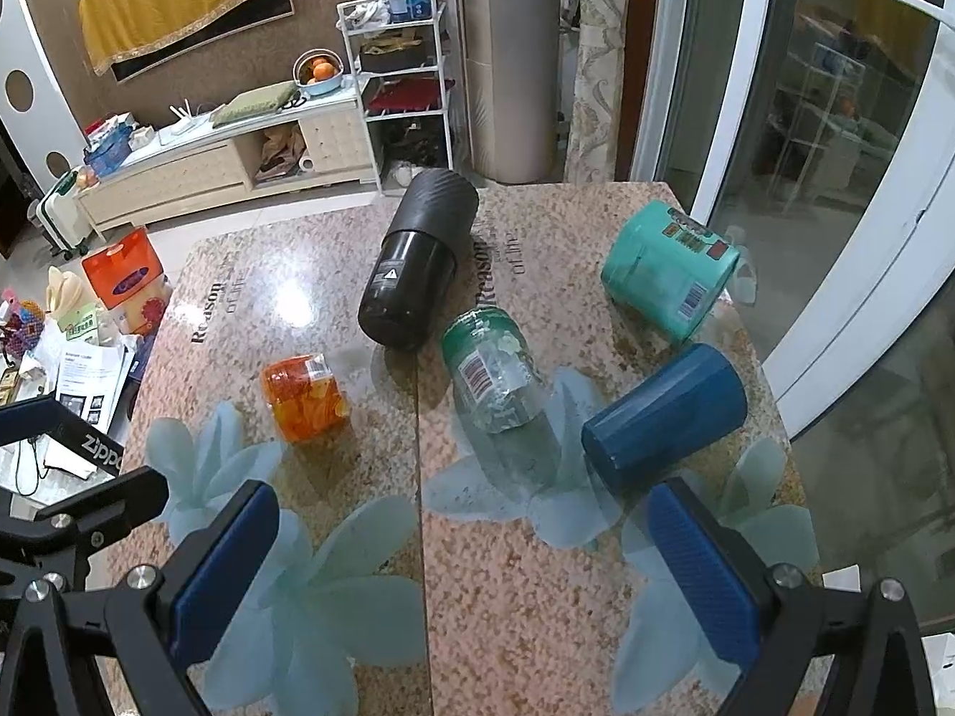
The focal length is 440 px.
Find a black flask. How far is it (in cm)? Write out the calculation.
Pixel: (416, 258)
Endpoints: (381, 242), (455, 276)
Apparent span = sqrt((455 - 381)^2 + (276 - 242)^2) = 81 px
Actual span: about 7.2 cm
Distance from the camera = focal length * actual span / apparent span = 440 * 7.2 / 81 = 39.1 cm
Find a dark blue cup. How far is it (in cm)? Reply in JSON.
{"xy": [664, 417], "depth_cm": 27.6}
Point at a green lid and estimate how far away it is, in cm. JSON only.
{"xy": [480, 324], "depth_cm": 32.4}
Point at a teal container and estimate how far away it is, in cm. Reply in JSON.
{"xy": [668, 269], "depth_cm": 31.5}
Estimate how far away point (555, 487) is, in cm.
31.9
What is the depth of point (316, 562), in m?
0.297
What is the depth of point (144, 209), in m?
1.735
